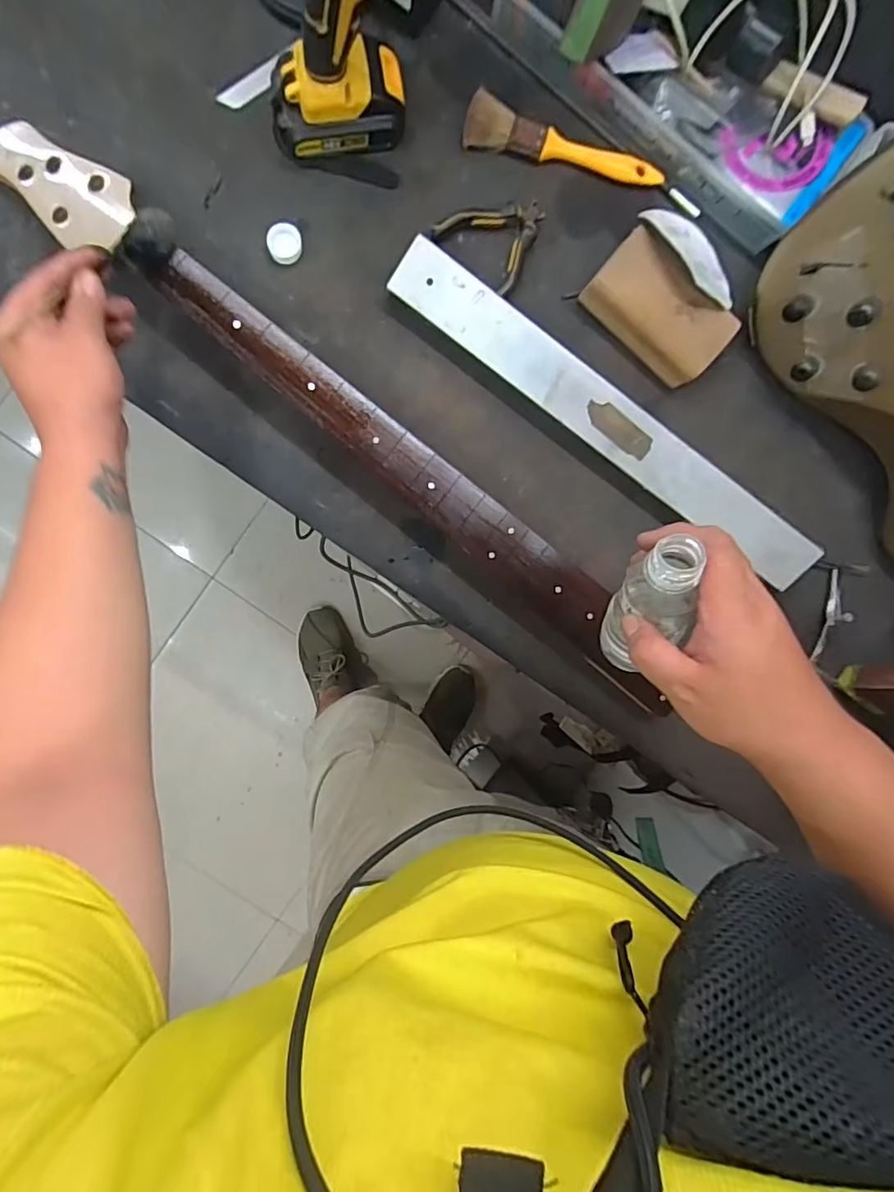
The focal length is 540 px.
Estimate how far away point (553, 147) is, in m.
0.489
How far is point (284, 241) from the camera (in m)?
0.493
